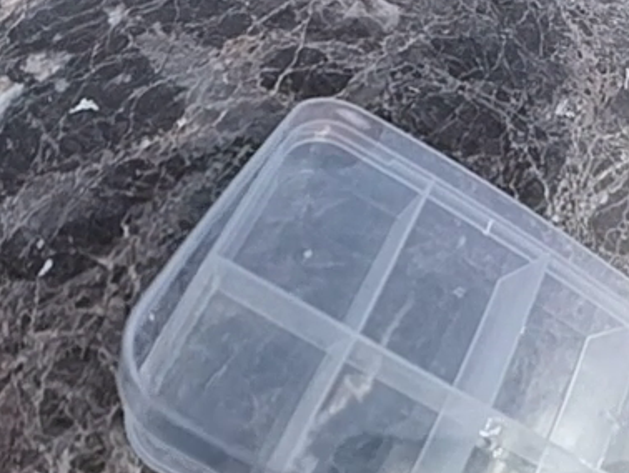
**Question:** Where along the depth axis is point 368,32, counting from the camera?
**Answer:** about 13.1 cm

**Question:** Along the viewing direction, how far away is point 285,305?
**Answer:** about 10.6 cm

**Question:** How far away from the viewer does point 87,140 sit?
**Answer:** about 11.0 cm

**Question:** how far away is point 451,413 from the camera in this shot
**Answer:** about 10.5 cm

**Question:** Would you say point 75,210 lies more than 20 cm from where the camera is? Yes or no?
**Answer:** no

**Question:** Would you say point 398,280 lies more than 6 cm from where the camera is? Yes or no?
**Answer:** yes

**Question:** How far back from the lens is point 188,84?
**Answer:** about 11.8 cm

